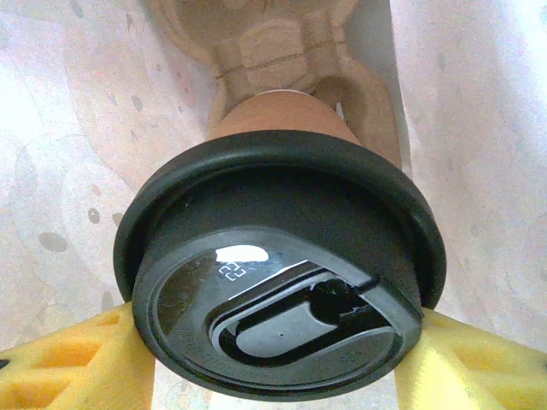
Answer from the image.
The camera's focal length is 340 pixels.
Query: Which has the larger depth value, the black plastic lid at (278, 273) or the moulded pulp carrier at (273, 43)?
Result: Farther: the moulded pulp carrier
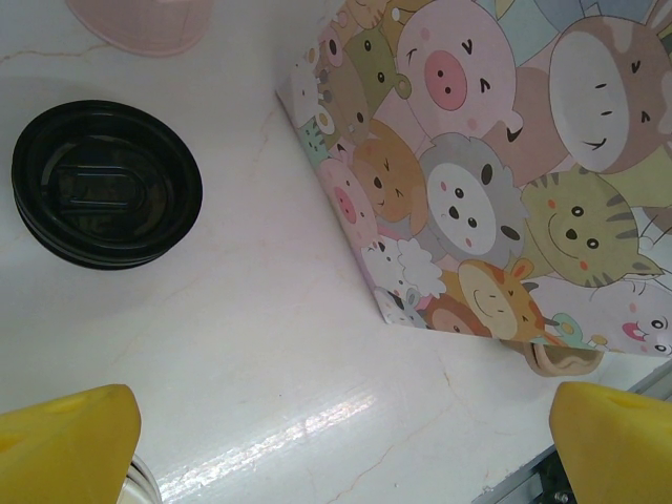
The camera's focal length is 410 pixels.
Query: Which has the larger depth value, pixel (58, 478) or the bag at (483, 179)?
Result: Farther: the bag at (483, 179)
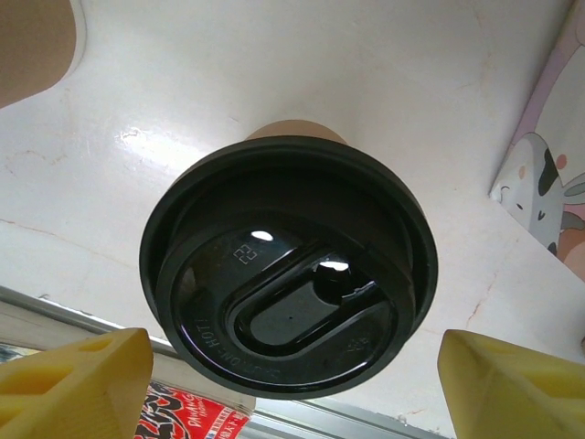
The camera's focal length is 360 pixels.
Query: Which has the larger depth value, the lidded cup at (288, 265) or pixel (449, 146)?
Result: Farther: pixel (449, 146)
